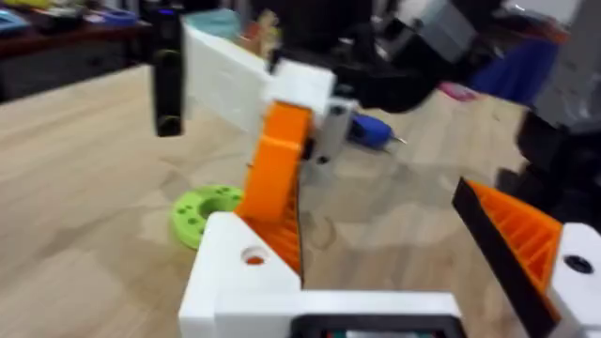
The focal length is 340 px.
<question>distance from camera to the point at (321, 280)? Tell me briefly.</question>
<answer>Around 33.6 centimeters.</answer>
<question>Looking at this photo, is the point at (379, 166) farther from the camera than the point at (565, 253)?</question>
<answer>yes</answer>
<question>Tell me how far into the scene the point at (192, 121) sits, measured from the camera. Tell me briefly.</question>
<answer>Approximately 54.4 centimeters.</answer>
<question>Which is the more distant of the point at (253, 286) and the point at (254, 106)? Tell me briefly.</question>
<answer>That's the point at (254, 106).</answer>
<question>Estimate the distance between the camera and the point at (359, 173). Tell me briefly.</question>
<answer>Looks like 49.5 centimeters.</answer>
